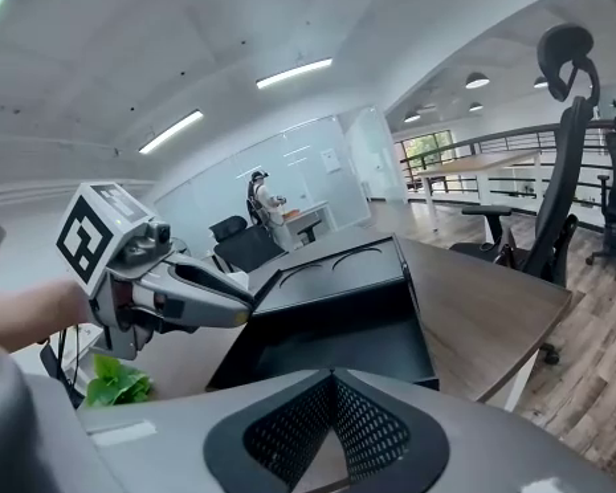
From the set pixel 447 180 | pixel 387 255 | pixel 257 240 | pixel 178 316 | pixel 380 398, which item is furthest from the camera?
pixel 447 180

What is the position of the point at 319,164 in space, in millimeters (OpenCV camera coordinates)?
(209, -1602, 3859)

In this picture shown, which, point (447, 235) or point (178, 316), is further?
point (447, 235)

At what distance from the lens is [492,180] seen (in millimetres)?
2031

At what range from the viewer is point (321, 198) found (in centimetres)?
394.4

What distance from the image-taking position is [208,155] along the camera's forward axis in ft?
12.474

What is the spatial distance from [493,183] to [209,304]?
131.98 inches

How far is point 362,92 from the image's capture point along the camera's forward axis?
355.4cm

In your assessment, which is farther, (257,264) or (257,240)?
(257,240)

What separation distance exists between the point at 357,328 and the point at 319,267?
13.4cm

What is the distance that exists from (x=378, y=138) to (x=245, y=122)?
106.81 inches

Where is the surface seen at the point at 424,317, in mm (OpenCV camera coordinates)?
(148, 89, 218)

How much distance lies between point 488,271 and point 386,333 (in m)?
0.190

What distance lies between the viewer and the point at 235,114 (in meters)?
3.604

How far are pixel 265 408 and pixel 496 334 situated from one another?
0.227 metres

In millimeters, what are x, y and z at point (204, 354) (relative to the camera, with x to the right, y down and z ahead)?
(-227, 222, 373)

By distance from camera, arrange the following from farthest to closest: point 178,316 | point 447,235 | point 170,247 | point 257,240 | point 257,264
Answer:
point 447,235 > point 257,240 > point 257,264 > point 170,247 > point 178,316

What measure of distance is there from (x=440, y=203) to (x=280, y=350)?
392.3 centimetres

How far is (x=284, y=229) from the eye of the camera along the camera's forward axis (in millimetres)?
3649

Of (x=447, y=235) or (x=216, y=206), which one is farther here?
(x=216, y=206)

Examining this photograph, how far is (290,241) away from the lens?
3.710 m

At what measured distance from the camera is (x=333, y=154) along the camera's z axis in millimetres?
3835

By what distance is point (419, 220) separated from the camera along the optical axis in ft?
9.235
